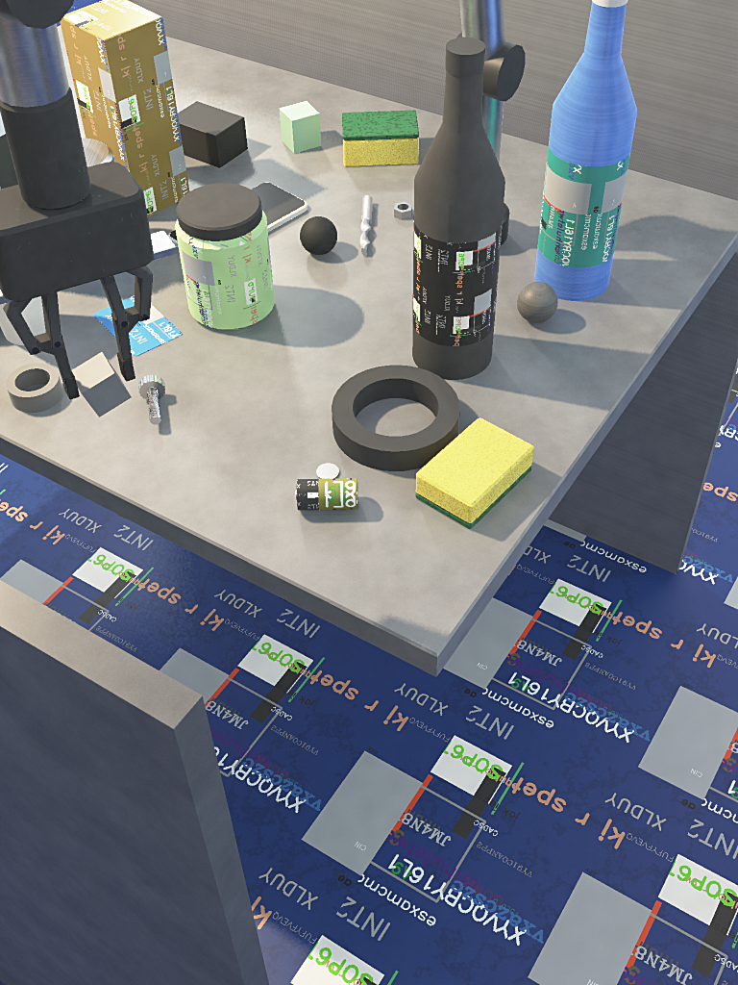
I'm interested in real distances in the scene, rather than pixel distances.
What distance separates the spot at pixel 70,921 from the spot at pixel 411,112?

94 cm

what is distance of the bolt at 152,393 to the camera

101 cm

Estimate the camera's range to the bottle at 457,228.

92 cm

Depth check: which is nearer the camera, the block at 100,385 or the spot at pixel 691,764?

the block at 100,385

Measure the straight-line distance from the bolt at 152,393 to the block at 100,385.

23 cm

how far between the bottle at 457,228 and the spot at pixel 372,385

16 cm

